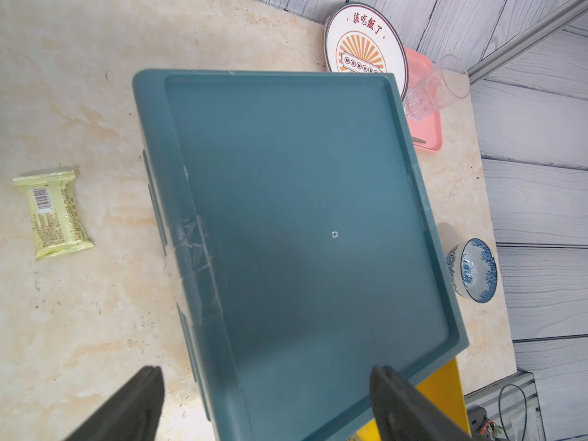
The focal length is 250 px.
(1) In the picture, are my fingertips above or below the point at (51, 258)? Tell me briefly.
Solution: In the picture, the fingertips are below the point at (51, 258).
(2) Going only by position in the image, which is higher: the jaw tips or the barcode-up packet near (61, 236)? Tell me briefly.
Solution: The barcode-up packet near (61, 236) is higher in the image.
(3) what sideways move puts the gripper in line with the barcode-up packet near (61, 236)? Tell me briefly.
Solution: For the barcode-up packet near (61, 236): 218 millimetres to the left.
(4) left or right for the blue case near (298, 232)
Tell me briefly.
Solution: Easy: right.
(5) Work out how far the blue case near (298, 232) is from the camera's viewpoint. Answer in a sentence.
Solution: Its depth is about 143 millimetres.
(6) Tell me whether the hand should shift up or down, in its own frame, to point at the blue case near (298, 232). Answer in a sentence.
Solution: In the gripper frame, the vertical direction toward the blue case near (298, 232) is up.
